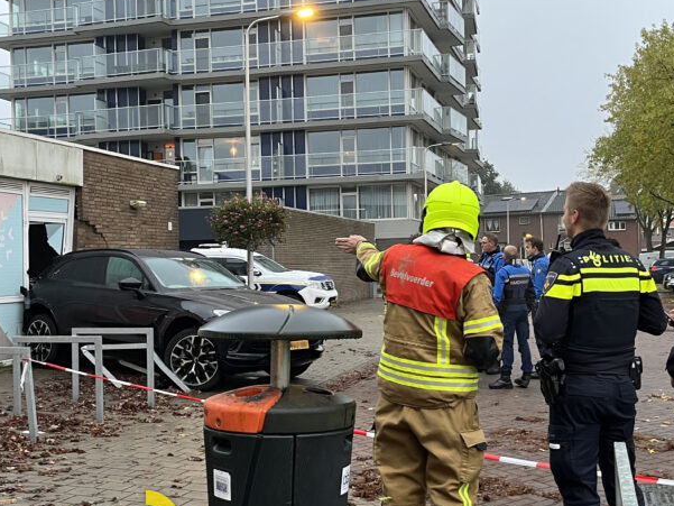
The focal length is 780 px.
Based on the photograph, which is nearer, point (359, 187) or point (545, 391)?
point (545, 391)

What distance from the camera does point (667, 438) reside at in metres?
7.00

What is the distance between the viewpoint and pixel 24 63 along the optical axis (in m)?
46.3

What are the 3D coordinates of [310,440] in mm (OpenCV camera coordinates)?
(-103, 713, 2989)

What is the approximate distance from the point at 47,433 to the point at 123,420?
877 mm

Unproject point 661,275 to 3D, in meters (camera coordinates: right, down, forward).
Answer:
(17.02, 1.18, 41.20)

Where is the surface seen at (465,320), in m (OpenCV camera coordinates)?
(0.55, 0.29, 3.36)

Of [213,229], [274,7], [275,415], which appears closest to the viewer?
[275,415]

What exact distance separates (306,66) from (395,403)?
131ft

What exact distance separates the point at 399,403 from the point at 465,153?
5268cm

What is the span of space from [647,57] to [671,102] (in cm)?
271

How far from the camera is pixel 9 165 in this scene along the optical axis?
11785mm

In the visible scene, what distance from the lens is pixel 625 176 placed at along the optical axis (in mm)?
37820

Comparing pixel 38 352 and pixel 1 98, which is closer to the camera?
pixel 38 352

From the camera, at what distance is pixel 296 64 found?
139 ft

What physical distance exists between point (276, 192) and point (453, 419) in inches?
1614

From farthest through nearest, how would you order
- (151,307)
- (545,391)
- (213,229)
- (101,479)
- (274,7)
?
(274,7), (213,229), (151,307), (101,479), (545,391)

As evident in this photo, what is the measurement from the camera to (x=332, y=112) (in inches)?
1666

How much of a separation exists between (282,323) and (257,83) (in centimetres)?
4223

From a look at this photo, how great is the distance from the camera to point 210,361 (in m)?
9.12

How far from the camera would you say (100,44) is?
149 ft

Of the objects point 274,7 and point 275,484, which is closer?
point 275,484

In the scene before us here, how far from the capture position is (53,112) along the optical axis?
4592cm
